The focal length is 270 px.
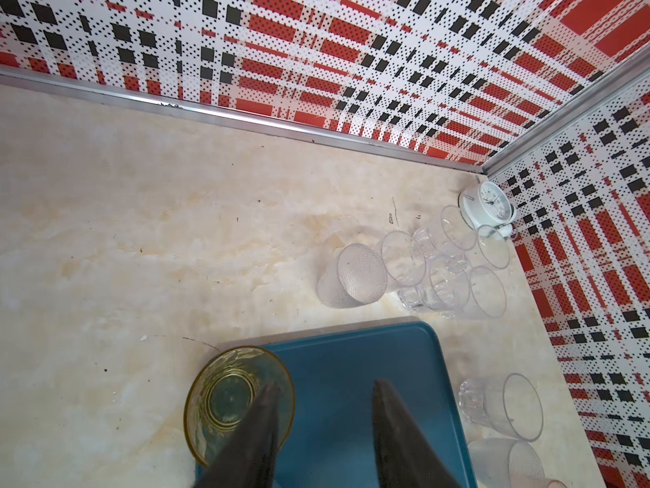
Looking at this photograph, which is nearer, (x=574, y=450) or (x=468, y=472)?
(x=468, y=472)

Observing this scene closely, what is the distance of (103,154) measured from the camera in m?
0.37

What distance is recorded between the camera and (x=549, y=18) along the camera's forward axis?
0.45m

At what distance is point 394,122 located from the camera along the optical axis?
62.7cm

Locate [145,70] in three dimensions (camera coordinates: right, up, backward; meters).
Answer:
(-0.285, 0.257, -0.430)

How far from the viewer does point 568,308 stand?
2.165ft

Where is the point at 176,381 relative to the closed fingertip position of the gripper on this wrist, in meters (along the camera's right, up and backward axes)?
(-0.172, -0.100, -0.224)

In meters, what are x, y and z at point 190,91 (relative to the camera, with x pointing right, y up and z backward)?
(-0.234, 0.249, -0.475)

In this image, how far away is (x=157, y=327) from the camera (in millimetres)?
330

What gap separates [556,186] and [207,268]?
2.654 feet

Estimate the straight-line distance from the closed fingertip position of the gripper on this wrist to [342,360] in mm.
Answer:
331

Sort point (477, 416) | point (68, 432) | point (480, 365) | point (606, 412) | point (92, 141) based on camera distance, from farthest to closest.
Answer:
point (606, 412) > point (480, 365) > point (477, 416) > point (92, 141) > point (68, 432)

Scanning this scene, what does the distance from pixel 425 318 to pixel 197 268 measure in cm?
39.4

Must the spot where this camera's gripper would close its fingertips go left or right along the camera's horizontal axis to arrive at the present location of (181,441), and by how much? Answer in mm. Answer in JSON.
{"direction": "left", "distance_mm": 158}

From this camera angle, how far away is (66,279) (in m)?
0.31

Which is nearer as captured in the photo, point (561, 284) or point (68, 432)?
point (68, 432)

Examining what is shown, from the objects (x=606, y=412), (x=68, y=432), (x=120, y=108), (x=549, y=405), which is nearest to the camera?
(x=68, y=432)

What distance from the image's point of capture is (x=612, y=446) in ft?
1.94

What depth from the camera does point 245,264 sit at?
400mm

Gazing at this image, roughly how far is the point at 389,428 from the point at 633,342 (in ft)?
2.62

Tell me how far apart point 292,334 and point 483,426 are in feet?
1.13

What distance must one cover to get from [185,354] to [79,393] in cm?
9.9

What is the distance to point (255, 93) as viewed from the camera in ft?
1.65

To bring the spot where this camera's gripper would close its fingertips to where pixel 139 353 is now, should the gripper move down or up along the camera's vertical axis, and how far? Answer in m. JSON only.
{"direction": "down", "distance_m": 0.068}

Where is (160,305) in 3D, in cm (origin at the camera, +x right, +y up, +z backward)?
(-20.4, -7.1, -33.9)

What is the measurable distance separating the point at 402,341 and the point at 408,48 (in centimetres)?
46.7

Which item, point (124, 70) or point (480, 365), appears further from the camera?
point (480, 365)
